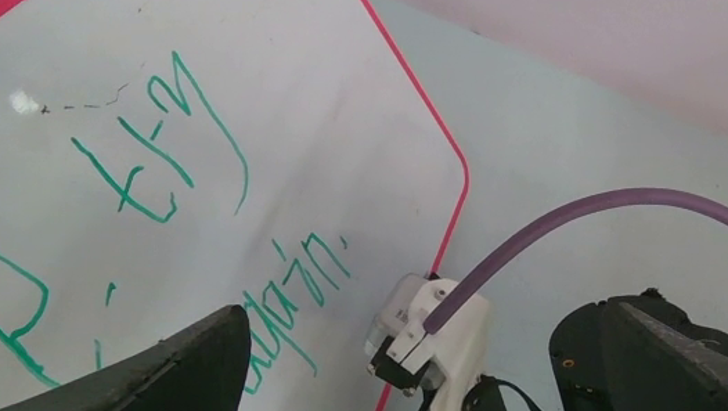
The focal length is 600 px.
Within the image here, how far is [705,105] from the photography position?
666 millimetres

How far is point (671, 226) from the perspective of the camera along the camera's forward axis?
1.877ft

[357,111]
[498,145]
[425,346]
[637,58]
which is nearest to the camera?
[425,346]

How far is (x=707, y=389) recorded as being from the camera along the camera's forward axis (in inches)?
3.33

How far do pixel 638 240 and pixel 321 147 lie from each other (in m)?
0.346

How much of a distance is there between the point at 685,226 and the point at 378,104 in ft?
1.178

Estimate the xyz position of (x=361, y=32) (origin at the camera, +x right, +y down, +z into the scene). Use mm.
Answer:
(0, -122, 435)

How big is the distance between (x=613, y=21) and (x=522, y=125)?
0.524 ft

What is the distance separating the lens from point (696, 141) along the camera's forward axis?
65.9 cm

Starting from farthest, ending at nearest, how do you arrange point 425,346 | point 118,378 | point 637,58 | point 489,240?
1. point 637,58
2. point 489,240
3. point 425,346
4. point 118,378

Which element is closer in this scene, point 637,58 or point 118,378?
point 118,378

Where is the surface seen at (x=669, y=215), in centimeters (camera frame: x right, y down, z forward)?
(31.5, 0.9, 58.1)

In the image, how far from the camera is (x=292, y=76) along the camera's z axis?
0.378 m

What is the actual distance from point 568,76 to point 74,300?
0.587 metres

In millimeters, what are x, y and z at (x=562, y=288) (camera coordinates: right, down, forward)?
(175, 73, 504)

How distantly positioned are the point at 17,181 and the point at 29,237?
0.022 m

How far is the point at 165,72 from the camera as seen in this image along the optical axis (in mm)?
311

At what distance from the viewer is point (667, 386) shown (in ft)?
0.326

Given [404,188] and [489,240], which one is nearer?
[404,188]

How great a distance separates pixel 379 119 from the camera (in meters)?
0.439

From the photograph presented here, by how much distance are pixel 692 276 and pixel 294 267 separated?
1.325 feet

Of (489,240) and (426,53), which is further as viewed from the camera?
(426,53)

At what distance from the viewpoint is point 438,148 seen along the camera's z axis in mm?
493
